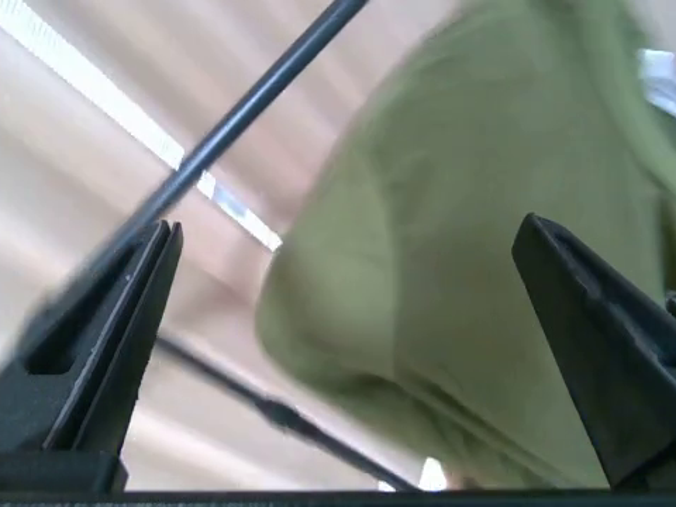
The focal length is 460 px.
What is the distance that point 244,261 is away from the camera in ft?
2.186

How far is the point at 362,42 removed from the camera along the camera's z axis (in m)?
0.601

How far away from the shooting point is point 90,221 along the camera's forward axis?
1.847 ft

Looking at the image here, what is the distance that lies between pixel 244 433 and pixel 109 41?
64.7cm

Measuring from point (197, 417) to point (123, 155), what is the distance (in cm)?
44.8

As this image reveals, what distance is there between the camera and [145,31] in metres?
0.503

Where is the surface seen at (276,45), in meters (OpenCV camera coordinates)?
(-0.077, -0.259, 0.567)

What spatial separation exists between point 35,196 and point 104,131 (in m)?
0.114

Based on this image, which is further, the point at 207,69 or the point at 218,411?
the point at 218,411

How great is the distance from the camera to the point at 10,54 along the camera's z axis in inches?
18.07

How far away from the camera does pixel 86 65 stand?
1.612 ft

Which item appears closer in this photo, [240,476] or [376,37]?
[376,37]

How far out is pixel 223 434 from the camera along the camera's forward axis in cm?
79.8

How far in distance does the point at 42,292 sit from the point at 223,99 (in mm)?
339

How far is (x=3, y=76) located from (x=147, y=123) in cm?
14.9

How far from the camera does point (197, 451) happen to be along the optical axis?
31.57 inches

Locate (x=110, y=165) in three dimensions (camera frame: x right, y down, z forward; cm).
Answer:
(-27.6, -10.7, 54.2)

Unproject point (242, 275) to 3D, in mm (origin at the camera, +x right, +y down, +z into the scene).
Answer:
(-141, 32, 675)

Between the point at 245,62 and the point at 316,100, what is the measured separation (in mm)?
102

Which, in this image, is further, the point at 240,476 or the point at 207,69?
the point at 240,476

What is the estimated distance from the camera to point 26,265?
1.804 ft
